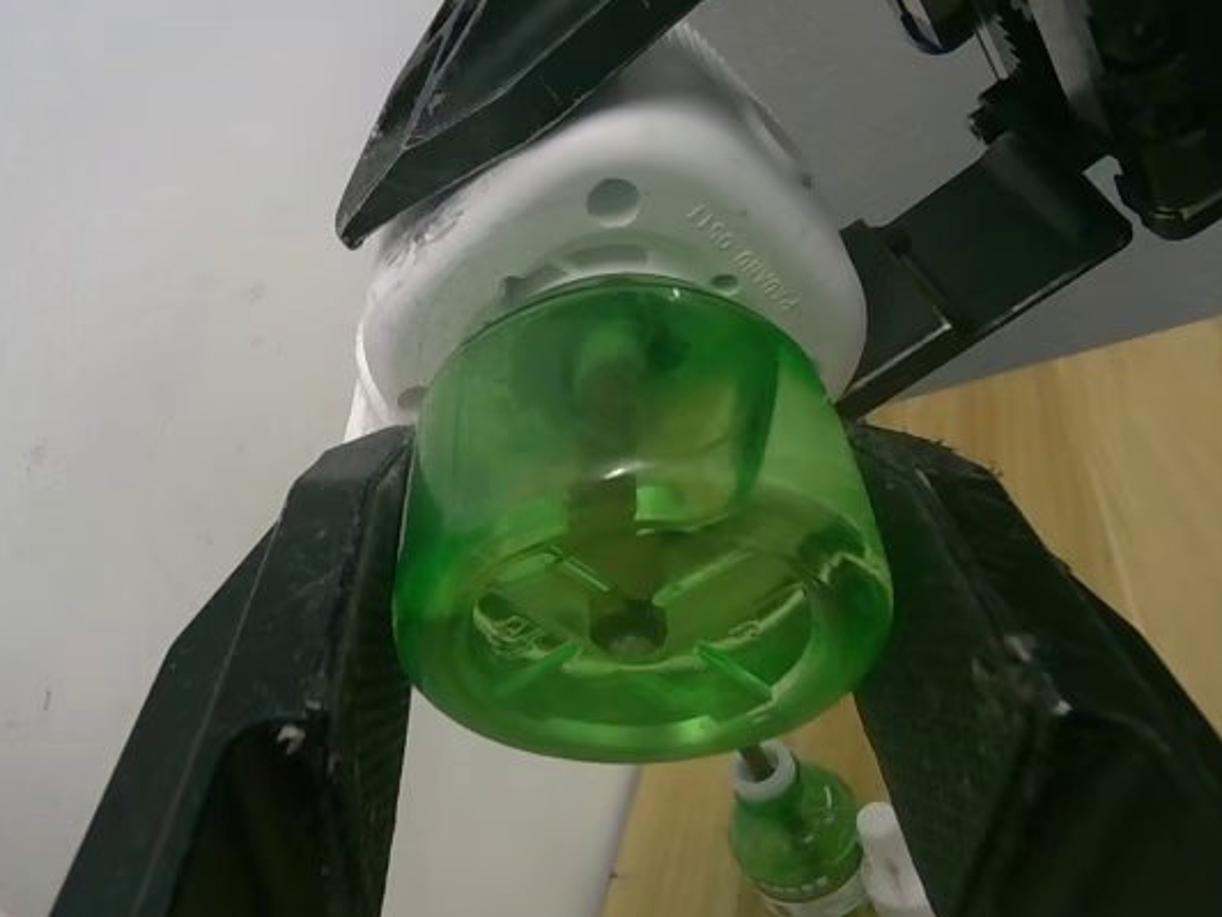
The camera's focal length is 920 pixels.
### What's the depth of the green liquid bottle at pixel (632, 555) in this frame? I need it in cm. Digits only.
7.2

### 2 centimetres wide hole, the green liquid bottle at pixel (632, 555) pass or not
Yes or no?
No.

